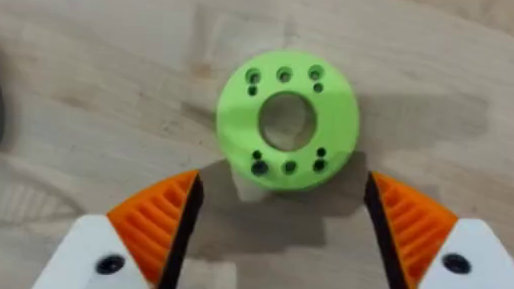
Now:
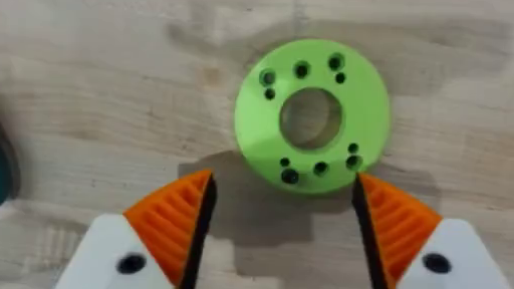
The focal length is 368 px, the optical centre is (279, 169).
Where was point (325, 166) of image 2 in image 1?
[295, 165]
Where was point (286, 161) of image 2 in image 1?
[258, 154]
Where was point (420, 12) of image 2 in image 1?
[397, 46]
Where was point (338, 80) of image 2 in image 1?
[316, 90]
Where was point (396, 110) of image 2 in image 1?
[365, 129]
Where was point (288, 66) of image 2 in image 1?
[273, 69]
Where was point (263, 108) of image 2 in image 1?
[244, 103]
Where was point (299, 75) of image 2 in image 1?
[282, 80]
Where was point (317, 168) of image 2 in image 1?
[287, 166]
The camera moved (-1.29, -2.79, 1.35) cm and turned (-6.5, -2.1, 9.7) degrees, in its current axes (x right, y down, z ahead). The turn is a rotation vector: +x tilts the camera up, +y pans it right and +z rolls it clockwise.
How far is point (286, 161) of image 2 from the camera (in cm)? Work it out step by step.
Match in image 1: (258, 154)
Lens distortion: small
With the camera's turn undone = (258, 154) rotated by (6.5, 2.1, -9.7) degrees = (266, 115)
Disparity in y = 115 − 161 = -46 px
Pixels from centre = 115 − 169 = -54 px
Depth = (focal length × move down − pixels from centre × move ahead) ÷ disparity = (368 × (-2.79) − (-54) × 1.35) ÷ (-46) = (-1026.72 − (-72.9)) ÷ (-46) = -953.82 ÷ (-46) = 20.7 cm
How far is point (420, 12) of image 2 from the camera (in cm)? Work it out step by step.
Match in image 1: (397, 46)
Lens distortion: small
With the camera's turn undone = (397, 46) rotated by (6.5, 2.1, -9.7) degrees = (391, -25)
Disparity in y = -25 − 12 = -37 px
Pixels from centre = -25 − 169 = -194 px
Depth = (focal length × move down − pixels from centre × move ahead) ÷ disparity = (368 × (-2.79) − (-194) × 1.35) ÷ (-37) = (-1026.72 − (-261.9)) ÷ (-37) = -764.82 ÷ (-37) = 20.7 cm
